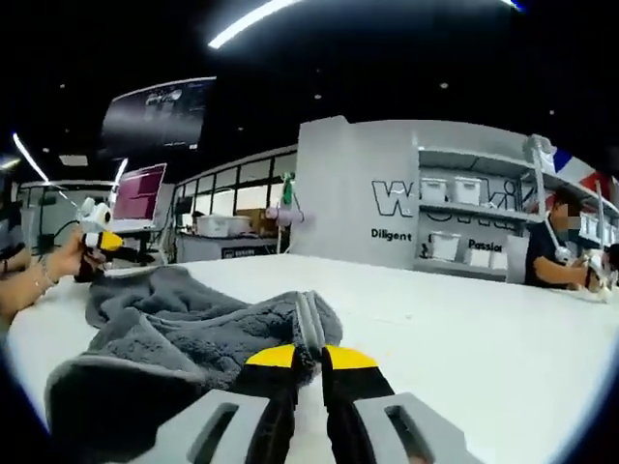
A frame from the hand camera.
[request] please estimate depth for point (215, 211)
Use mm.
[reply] 4716 mm
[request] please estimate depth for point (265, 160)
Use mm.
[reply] 3870 mm
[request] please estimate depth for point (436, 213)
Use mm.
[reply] 2160 mm
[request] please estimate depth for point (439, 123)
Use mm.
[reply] 2006 mm
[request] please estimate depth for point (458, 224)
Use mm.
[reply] 2032 mm
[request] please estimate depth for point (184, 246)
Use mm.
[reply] 2438 mm
